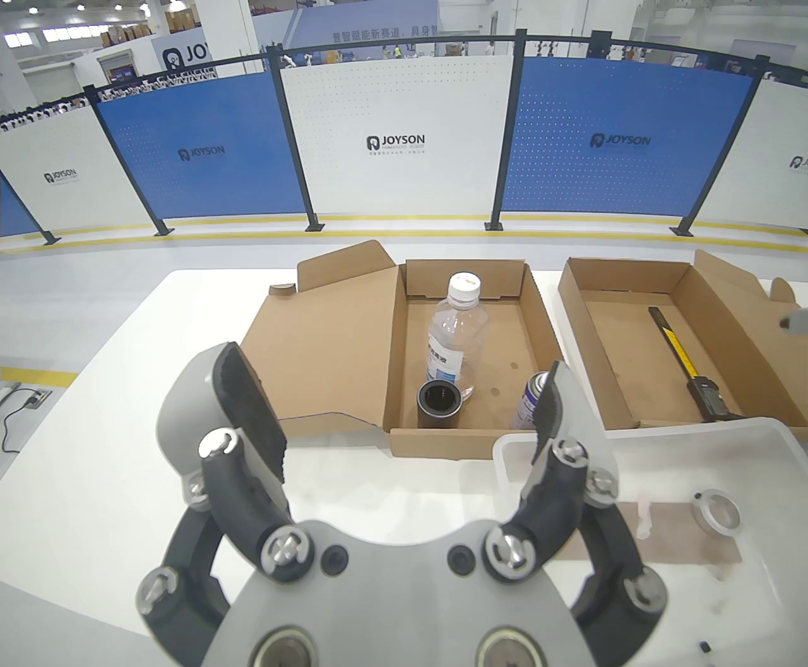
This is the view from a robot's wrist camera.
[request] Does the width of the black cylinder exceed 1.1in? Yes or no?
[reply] Yes.
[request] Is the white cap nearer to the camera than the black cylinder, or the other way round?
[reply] The white cap.
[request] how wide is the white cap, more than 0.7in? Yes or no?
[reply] Yes.
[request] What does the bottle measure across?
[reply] 2.3in.
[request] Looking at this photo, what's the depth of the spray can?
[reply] 13.4in.
